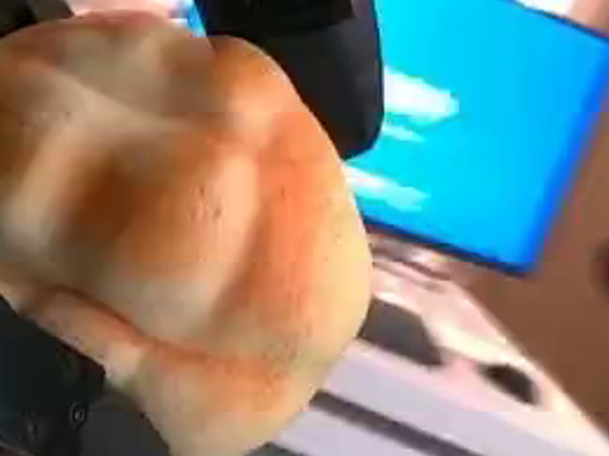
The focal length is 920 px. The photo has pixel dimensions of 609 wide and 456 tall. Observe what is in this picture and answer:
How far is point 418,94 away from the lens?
125.9 cm

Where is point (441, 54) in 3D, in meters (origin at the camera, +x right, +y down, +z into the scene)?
(0.180, -0.233, 1.249)

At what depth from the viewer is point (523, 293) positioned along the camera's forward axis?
3.486 meters

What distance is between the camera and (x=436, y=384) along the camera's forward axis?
115.0 cm

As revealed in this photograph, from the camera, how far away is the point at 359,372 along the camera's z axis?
1.109 metres

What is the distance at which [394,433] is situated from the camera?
3.768ft

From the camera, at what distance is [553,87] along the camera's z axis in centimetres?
133.0

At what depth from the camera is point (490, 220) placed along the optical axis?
1.368 metres

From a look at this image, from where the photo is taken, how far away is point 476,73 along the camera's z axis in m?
1.278

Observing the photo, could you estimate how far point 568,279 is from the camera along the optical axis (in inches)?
135.91
